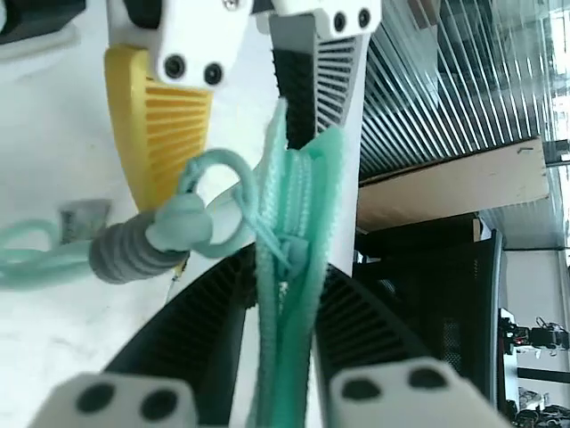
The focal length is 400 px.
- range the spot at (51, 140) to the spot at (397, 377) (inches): 11.6
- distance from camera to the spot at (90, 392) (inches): 3.0
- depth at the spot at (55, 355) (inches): 10.9
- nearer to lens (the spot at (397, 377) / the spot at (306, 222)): spot at (397, 377)
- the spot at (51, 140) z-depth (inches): 11.3
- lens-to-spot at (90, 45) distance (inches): 12.6
